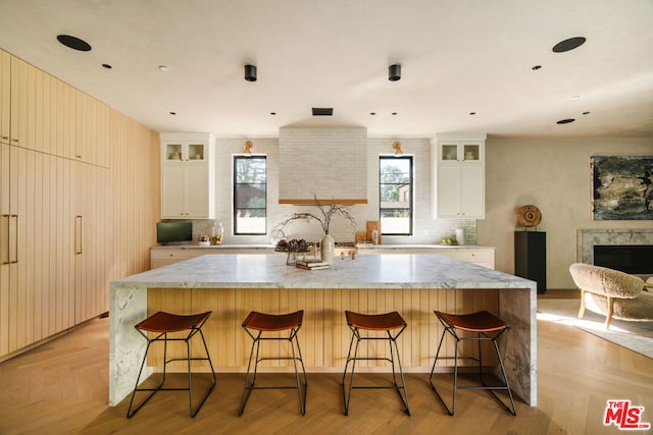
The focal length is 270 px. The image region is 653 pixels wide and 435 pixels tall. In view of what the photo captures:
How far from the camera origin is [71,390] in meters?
2.14

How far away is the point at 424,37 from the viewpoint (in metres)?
2.22

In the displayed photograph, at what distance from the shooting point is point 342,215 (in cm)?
511

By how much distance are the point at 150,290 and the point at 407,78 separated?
3.19 m

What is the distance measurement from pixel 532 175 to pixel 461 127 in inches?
74.5

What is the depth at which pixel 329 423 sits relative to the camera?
1797 mm

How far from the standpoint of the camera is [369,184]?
5.18m

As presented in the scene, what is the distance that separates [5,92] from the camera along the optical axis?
2553mm

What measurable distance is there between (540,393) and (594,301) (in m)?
2.25

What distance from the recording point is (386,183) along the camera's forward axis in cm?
524

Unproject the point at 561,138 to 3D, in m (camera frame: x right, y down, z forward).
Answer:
(4.39, -1.49, 5.11)

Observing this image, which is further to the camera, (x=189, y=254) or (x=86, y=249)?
(x=189, y=254)

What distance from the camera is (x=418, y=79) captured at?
9.55 feet

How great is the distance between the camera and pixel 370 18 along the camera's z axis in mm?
2029

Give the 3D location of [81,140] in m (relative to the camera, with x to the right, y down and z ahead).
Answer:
(-3.02, -0.95, 3.37)

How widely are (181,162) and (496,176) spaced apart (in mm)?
5799

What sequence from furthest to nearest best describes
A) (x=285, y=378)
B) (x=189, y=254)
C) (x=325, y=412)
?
(x=189, y=254) → (x=285, y=378) → (x=325, y=412)

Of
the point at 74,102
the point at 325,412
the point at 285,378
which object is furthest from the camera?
the point at 74,102

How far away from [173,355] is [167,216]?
3.12m

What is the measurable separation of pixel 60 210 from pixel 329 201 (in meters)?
3.44

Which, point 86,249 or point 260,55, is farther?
point 86,249

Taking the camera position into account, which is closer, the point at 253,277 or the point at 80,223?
the point at 253,277

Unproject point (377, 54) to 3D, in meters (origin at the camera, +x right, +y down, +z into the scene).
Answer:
(0.45, -1.47, 2.46)
